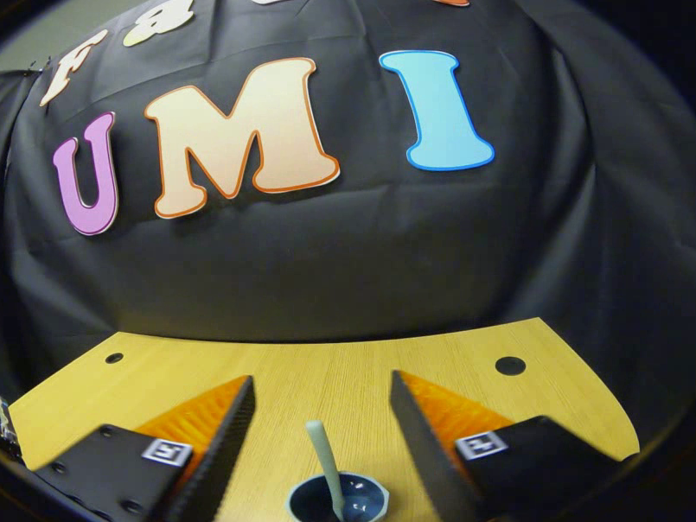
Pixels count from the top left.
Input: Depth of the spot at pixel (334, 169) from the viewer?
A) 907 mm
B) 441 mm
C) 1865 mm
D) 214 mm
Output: B
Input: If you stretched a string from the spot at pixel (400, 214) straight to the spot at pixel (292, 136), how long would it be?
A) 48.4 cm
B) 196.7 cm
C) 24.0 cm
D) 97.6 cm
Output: C
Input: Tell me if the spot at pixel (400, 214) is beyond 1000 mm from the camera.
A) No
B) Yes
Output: A
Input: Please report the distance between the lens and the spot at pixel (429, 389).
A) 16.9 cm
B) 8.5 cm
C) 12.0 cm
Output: C
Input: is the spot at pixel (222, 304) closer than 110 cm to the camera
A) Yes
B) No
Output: A
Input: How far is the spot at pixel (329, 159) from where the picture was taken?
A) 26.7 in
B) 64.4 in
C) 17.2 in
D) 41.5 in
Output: C
